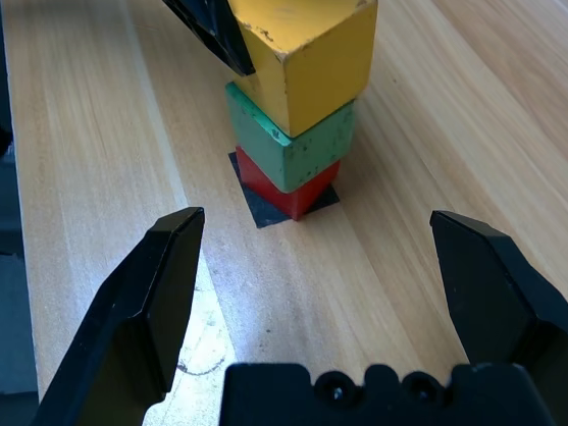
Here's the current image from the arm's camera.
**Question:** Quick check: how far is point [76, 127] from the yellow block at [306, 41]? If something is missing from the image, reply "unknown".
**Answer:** 7.5 inches.

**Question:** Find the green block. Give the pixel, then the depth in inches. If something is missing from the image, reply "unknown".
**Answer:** [296, 143], 6.1 inches

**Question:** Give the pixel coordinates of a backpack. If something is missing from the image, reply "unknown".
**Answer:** unknown

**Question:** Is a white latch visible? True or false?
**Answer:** False.

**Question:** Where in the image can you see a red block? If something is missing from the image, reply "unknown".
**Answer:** [298, 204]

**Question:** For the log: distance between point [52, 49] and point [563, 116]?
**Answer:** 13.6 inches.

